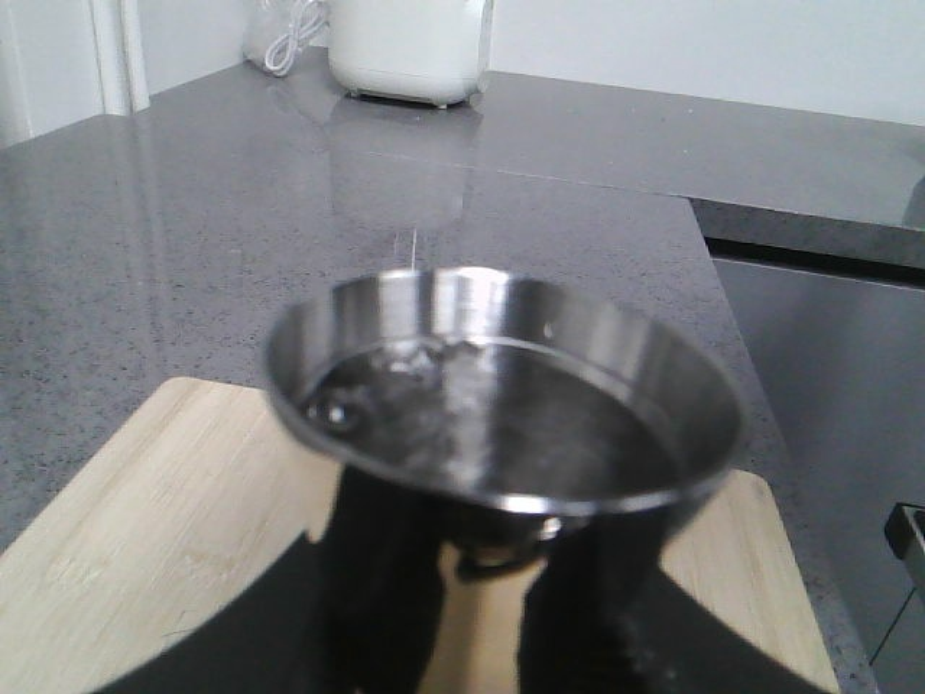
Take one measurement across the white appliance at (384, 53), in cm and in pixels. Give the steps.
True size ≈ 20.7 cm
Endpoints: (328, 53), (487, 53)
Size in the image = 487 − 328 = 159 px
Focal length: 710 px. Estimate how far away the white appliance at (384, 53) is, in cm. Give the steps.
Distance = focal length × true size ÷ size in the image = 710 × 20.7 ÷ 159 = 92.4 cm
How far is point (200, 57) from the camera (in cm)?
95.3
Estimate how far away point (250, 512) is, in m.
0.267
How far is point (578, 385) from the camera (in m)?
0.118
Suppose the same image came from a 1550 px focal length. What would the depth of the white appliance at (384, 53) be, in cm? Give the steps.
Distance = focal length × true size ÷ size in the image = 1550 × 20.7 ÷ 159 = 201.8 cm
